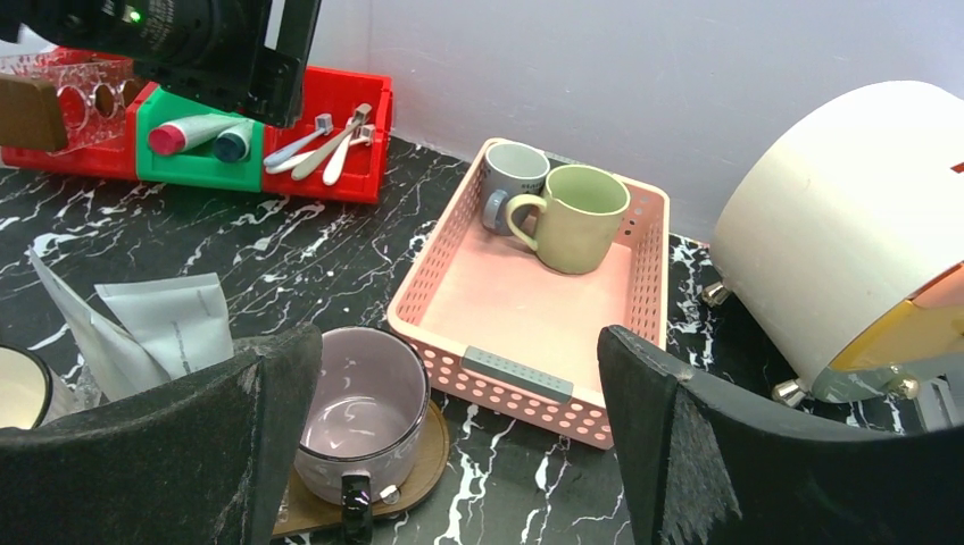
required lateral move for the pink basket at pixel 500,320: right
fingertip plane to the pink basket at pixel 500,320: 19.3 cm
